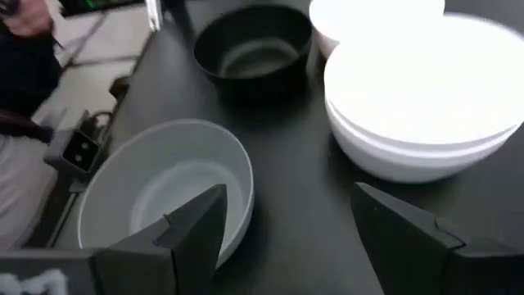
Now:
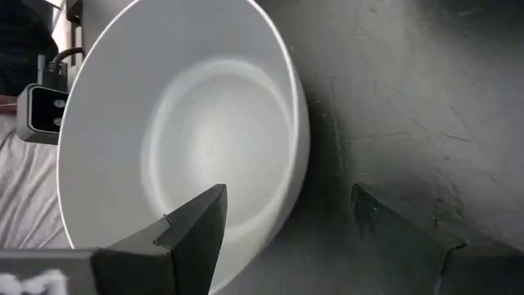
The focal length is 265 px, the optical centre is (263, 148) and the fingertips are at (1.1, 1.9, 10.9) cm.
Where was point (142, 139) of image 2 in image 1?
[138, 195]
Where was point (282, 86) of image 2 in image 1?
[242, 183]
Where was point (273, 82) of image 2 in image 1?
[236, 180]
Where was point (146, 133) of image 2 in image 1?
[142, 192]
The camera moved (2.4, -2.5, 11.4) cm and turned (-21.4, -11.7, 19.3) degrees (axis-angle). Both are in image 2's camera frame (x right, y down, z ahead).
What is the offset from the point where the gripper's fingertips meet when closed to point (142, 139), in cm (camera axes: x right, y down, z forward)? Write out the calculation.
Same point in image 1: (138, 195)
Lens distortion: small
With the camera's turn undone = (138, 195) rotated by (21.4, 11.7, -19.3) degrees = (205, 124)
Parallax in x = 205 − 142 = 63 px
Pixels from centre = 205 − 263 = -58 px
Depth = (focal length × move right − pixels from centre × move ahead) ÷ parallax = (265 × 2.4 − (-58) × 11.4) ÷ 63 = (636 − (-661.2)) ÷ 63 = 1297.2 ÷ 63 = 20.6 cm
Right of the camera = (x − centre x) × depth ÷ focal length = (142 − 263) × 20.6 ÷ 265 = -9.4 cm
Down from the camera = (y − centre y) × depth ÷ focal length = (139 − 148) × 20.6 ÷ 265 = -0.7 cm
From the fingertips = (right, down, depth) − fingertips = (-9.4, -0.7, 20.6) − (1.1, 1.9, 10.9) = (-10.5, -2.6, 9.7) cm
Between the fingers? no
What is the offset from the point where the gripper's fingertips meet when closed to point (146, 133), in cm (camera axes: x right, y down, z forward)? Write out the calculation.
Same point in image 1: (142, 192)
Lens distortion: small
With the camera's turn undone = (142, 192) rotated by (21.4, 11.7, -19.3) degrees = (207, 120)
Parallax in x = 207 − 146 = 61 px
Pixels from centre = 207 − 263 = -56 px
Depth = (focal length × move right − pixels from centre × move ahead) ÷ parallax = (265 × 2.4 − (-56) × 11.4) ÷ 61 = (636 − (-638.4)) ÷ 61 = 1274.4 ÷ 61 = 20.9 cm
Right of the camera = (x − centre x) × depth ÷ focal length = (146 − 263) × 20.9 ÷ 265 = -9.2 cm
Down from the camera = (y − centre y) × depth ÷ focal length = (133 − 148) × 20.9 ÷ 265 = -1.2 cm
From the fingertips = (right, down, depth) − fingertips = (-9.2, -1.2, 20.9) − (1.1, 1.9, 10.9) = (-10.3, -3.1, 10.0) cm
Between the fingers? no
